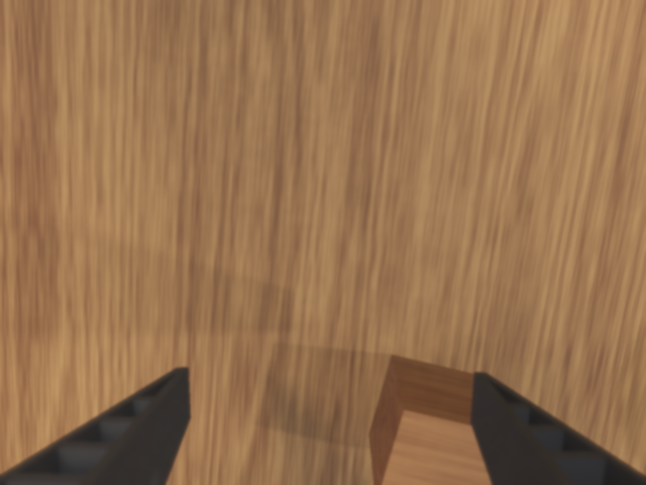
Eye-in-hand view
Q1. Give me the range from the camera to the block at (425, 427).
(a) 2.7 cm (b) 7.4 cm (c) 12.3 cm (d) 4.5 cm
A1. (c) 12.3 cm

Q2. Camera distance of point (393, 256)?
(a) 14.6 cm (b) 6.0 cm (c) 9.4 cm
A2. (a) 14.6 cm

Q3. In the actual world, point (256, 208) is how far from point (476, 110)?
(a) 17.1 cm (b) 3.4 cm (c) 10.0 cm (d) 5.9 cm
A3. (d) 5.9 cm

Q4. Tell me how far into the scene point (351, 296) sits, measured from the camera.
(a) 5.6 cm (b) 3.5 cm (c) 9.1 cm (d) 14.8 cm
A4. (d) 14.8 cm

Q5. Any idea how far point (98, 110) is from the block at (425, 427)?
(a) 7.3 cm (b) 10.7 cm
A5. (b) 10.7 cm

